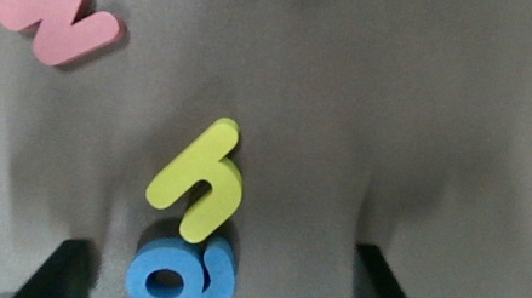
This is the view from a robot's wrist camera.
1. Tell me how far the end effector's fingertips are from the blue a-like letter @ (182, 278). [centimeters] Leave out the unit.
2
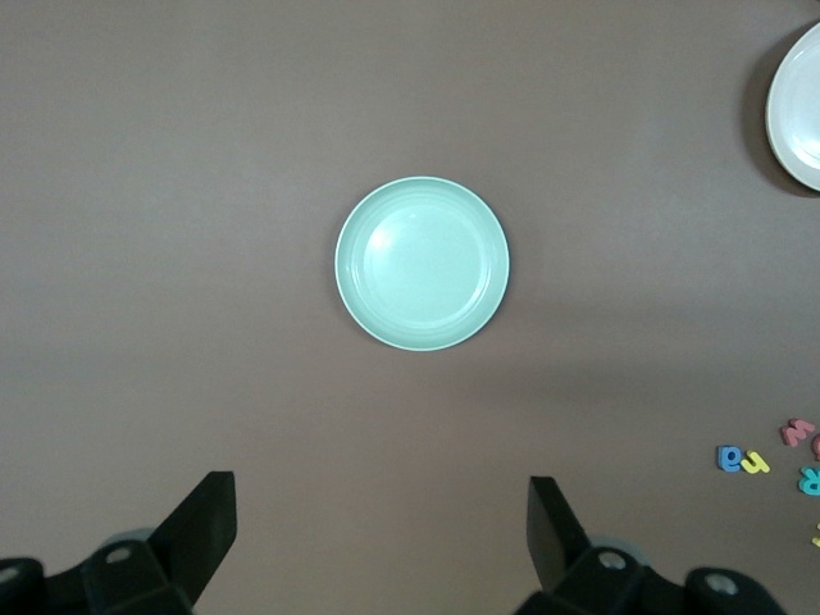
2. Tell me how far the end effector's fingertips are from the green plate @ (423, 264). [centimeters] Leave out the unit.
44
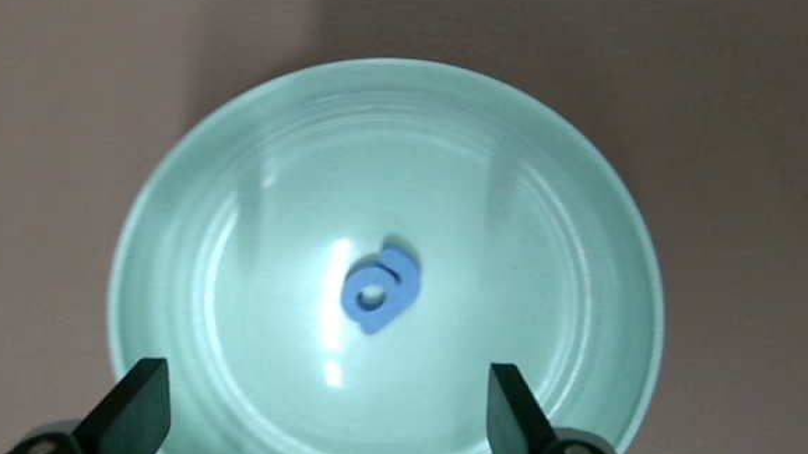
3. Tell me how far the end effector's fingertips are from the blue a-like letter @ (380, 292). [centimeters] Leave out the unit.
6
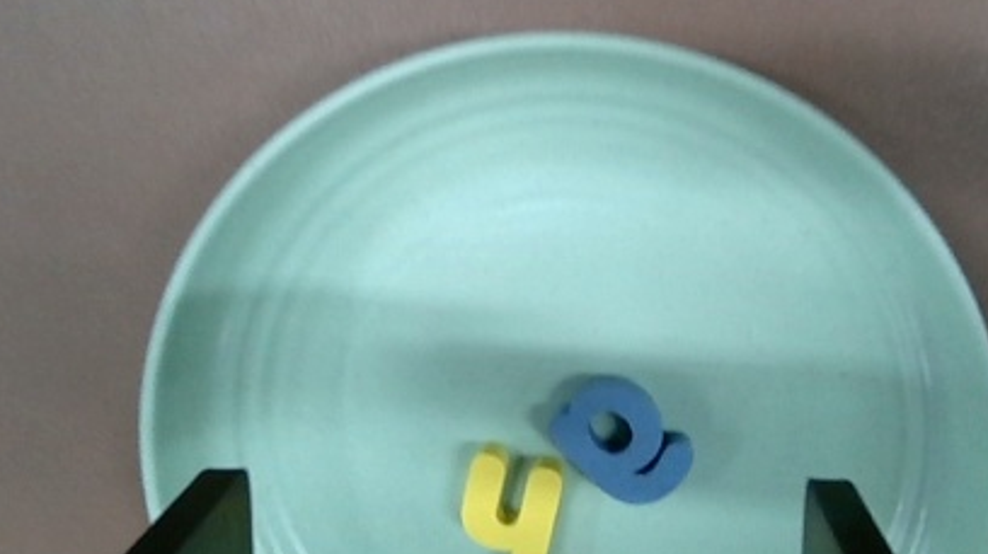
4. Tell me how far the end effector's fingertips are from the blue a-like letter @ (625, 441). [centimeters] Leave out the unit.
7
